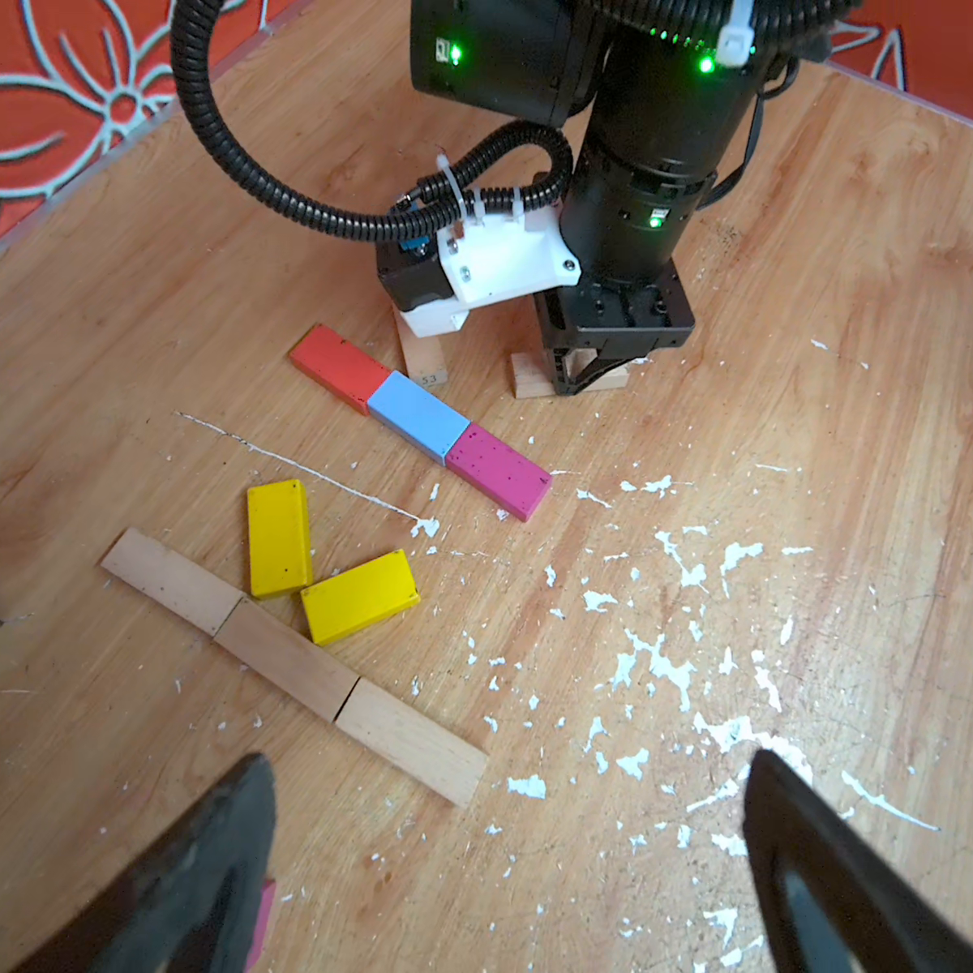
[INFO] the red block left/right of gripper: left
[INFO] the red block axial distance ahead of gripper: 11in
